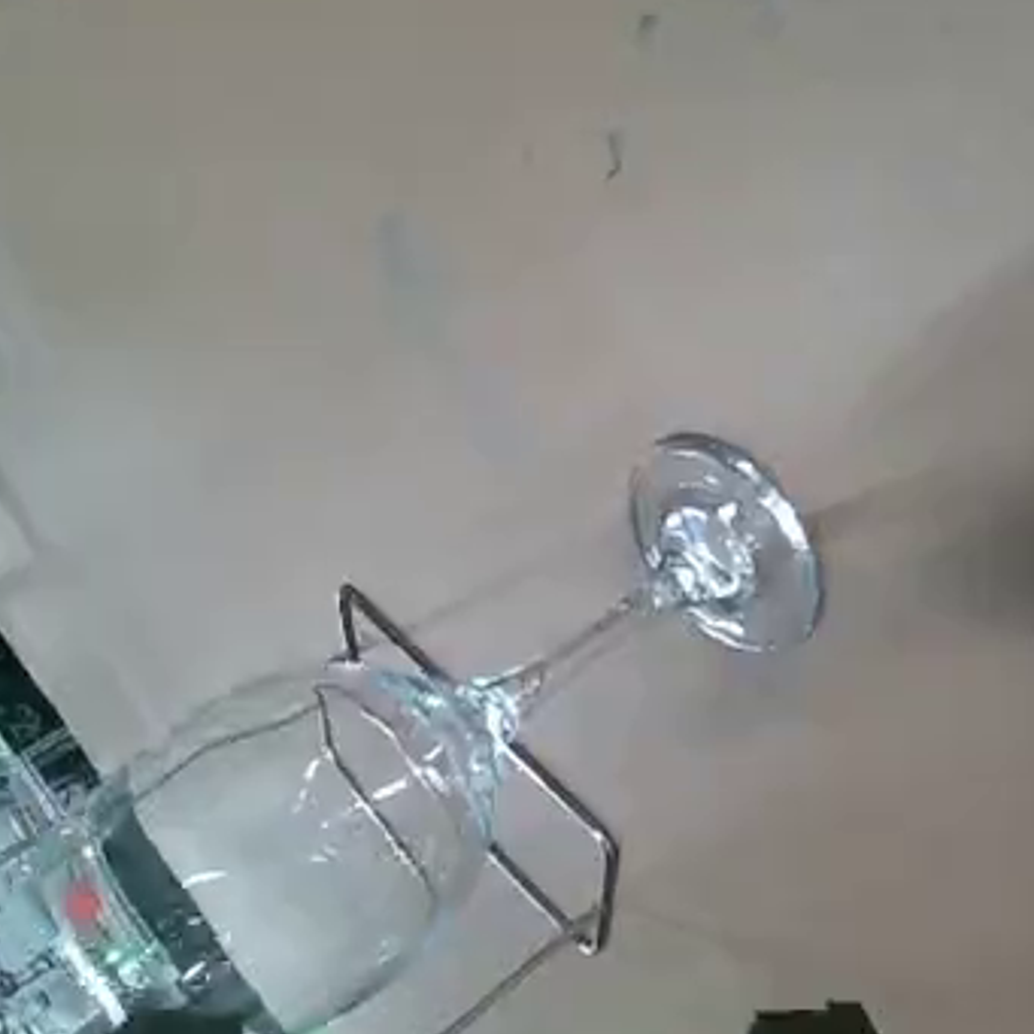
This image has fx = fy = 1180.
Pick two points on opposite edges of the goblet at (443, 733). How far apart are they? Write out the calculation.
Real size ≈ 19.7 cm
Edge pixels: (110, 986), (774, 482)
Size in pixels = √((774 − 110)² + (986 − 482)²) = 834 px
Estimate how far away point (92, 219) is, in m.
0.59
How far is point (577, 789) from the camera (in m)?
0.51
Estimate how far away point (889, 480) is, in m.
0.27
